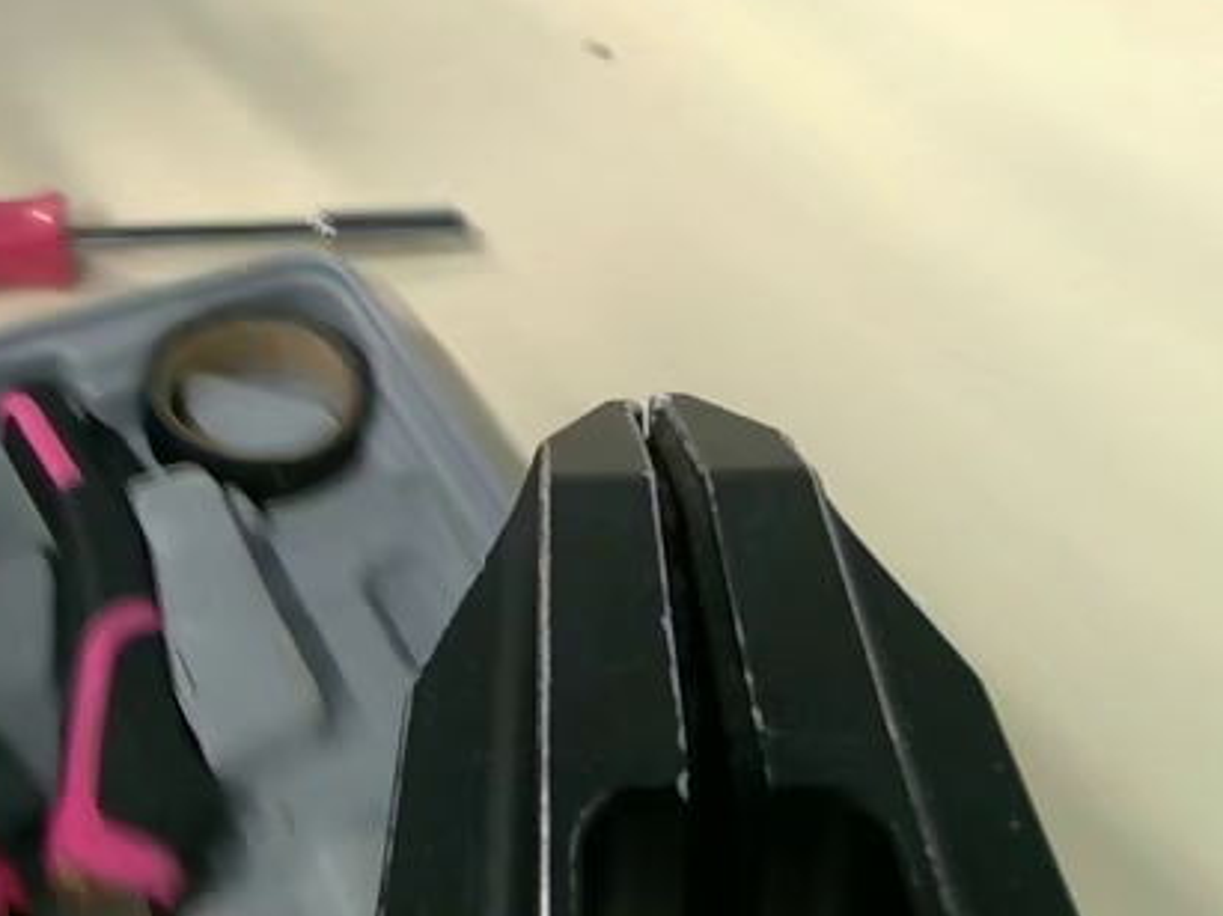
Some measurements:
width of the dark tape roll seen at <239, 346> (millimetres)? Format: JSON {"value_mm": 41}
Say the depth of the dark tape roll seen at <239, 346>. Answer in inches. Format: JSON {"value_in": 9.1}
